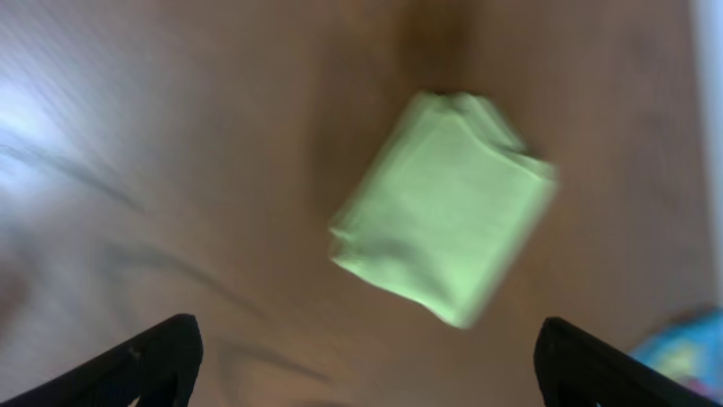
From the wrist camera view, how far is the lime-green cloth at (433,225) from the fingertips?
23.0 cm
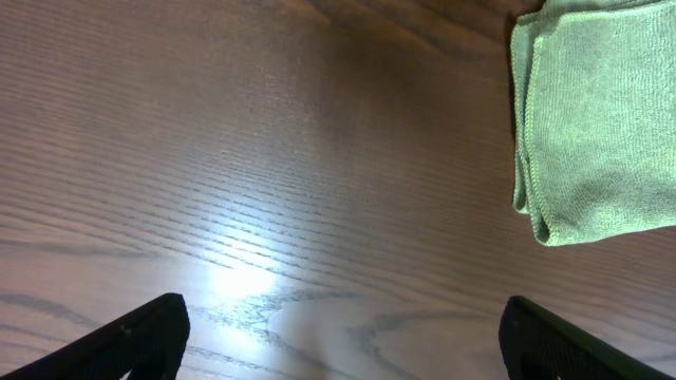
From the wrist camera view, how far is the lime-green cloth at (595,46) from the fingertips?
25.0 cm
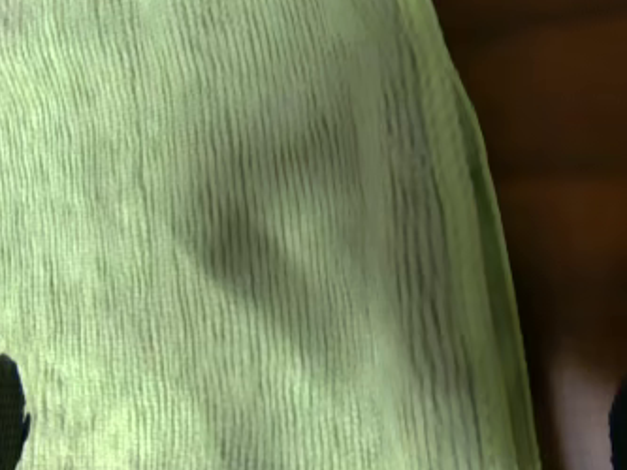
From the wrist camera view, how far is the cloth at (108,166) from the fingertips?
7.8 cm
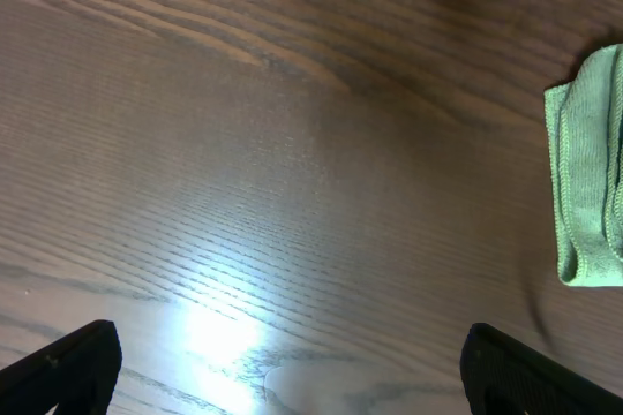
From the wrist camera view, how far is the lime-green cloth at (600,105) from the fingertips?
26.6 cm
